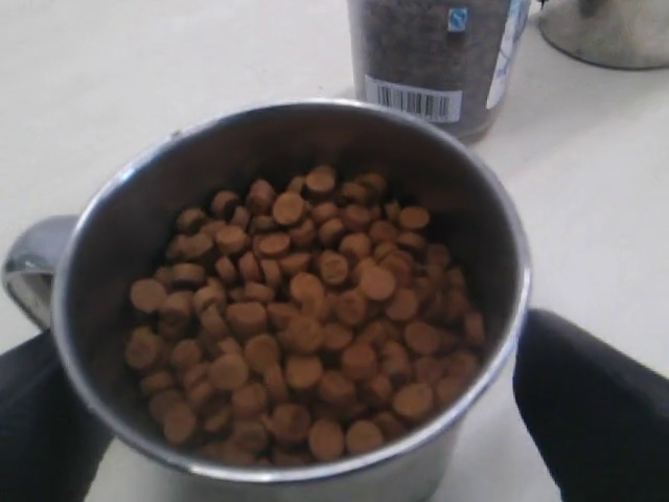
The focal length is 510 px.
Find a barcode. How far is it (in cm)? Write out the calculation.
Location: (437, 107)
Edges: (366, 93), (460, 109)
Size in the image = sqrt((460 - 366)**2 + (109 - 93)**2) = 95 px
Actual size ~ 3.8 cm
Distance = focal length * actual size / size in the image = 510 * 3.8 / 95 = 20.4 cm
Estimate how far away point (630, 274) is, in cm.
16.9
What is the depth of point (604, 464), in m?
0.086
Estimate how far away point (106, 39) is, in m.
0.296
